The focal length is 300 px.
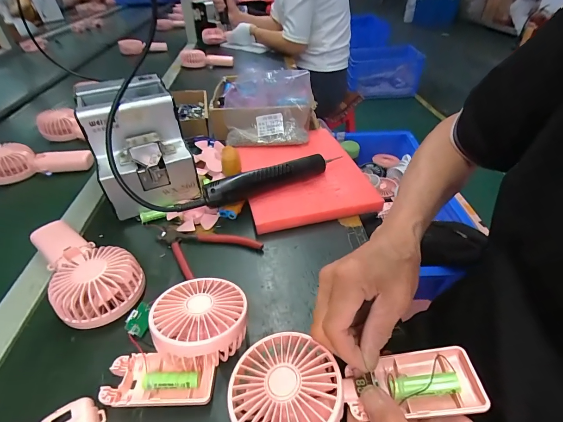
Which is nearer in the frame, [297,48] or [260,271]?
[260,271]

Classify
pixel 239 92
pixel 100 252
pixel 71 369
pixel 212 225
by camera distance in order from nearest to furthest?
pixel 71 369 < pixel 100 252 < pixel 212 225 < pixel 239 92

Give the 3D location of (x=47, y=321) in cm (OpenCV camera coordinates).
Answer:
(-25.1, 11.9, 32.5)

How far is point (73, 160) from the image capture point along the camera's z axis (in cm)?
55.1

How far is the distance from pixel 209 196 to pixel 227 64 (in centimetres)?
76.7

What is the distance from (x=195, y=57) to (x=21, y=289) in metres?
0.859

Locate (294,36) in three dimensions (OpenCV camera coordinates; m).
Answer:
(0.044, -0.587, 1.020)

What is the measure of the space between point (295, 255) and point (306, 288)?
0.053 meters

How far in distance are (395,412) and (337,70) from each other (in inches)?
43.94

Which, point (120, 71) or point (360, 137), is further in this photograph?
point (120, 71)

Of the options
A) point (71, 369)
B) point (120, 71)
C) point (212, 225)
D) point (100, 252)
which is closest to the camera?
point (71, 369)

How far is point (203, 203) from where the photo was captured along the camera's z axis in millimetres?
421

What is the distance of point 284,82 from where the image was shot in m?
0.539

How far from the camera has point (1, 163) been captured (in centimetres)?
51.8

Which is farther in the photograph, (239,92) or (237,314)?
(239,92)

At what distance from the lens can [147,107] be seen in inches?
16.73

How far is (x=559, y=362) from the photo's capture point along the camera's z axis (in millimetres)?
221

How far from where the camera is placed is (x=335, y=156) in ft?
1.725

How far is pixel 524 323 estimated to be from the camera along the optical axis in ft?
0.788

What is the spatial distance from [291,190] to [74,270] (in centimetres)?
29.7

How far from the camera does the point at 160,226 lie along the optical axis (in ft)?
1.408

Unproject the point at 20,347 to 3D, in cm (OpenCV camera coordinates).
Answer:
(-26.3, 13.7, 30.4)

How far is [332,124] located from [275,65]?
30.7 cm
